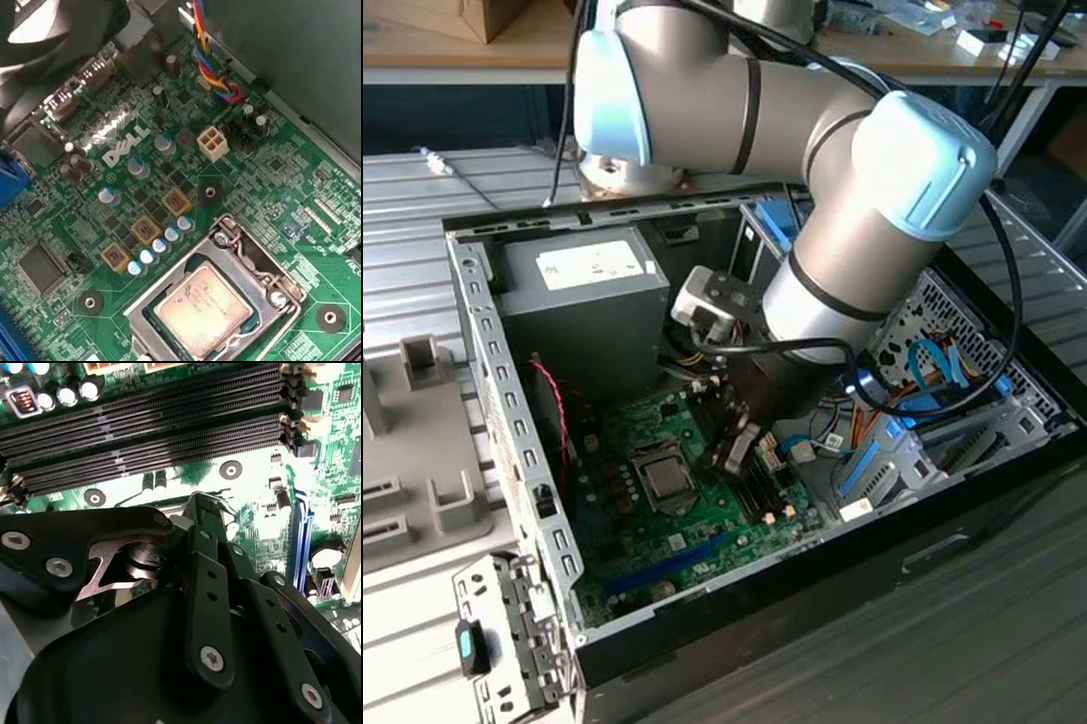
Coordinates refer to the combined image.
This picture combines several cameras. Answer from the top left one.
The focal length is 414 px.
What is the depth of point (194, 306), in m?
0.177
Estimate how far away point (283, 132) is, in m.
0.190
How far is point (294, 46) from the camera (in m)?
0.156
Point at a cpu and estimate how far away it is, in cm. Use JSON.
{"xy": [202, 310], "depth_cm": 17.6}
